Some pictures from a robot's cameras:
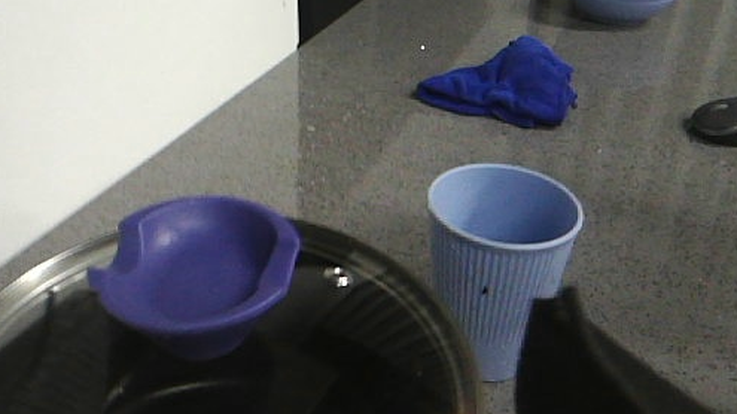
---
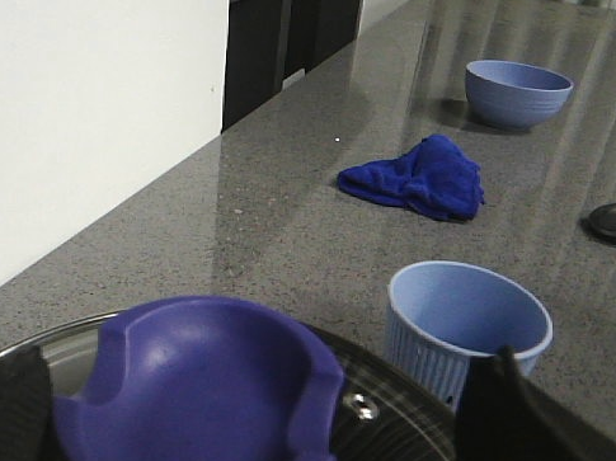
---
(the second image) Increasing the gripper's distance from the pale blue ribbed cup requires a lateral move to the left.
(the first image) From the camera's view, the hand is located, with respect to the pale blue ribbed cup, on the left.
